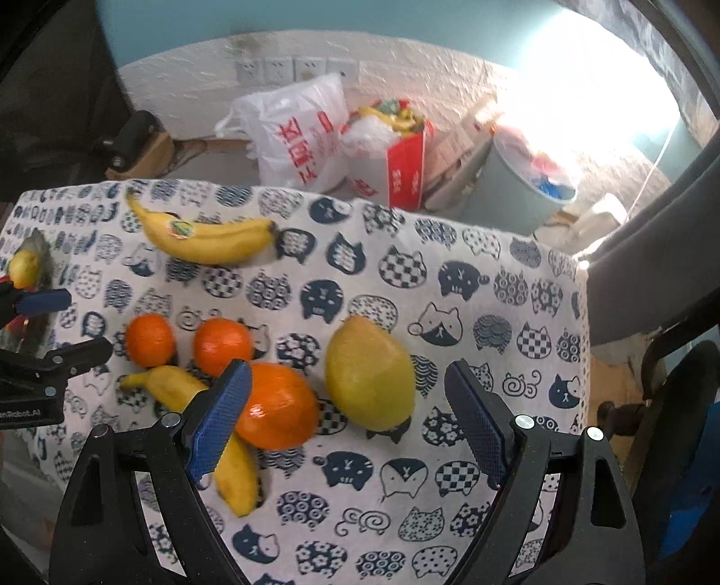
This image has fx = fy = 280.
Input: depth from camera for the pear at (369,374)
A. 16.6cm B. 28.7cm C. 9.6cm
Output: A
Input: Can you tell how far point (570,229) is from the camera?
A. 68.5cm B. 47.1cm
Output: A
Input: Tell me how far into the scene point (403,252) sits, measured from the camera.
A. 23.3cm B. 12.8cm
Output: A
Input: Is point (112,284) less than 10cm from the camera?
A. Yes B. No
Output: B
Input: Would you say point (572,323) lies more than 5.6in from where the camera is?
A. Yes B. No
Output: A
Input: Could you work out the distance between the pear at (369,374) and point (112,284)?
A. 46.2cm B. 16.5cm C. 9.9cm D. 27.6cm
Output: D
